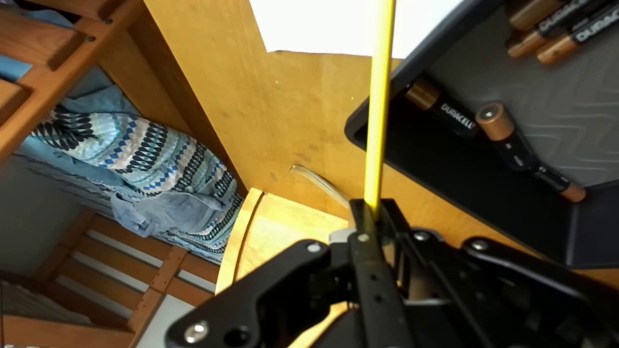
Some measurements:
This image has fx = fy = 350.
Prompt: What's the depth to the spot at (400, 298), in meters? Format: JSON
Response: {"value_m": 0.089}

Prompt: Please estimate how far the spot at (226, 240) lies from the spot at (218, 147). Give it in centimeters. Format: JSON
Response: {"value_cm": 66.4}

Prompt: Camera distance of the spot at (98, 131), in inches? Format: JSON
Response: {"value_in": 44.0}

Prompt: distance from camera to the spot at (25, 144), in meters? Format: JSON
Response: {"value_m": 1.137}

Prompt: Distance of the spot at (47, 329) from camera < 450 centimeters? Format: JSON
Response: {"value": true}

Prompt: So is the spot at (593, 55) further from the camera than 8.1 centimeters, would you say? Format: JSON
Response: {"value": true}

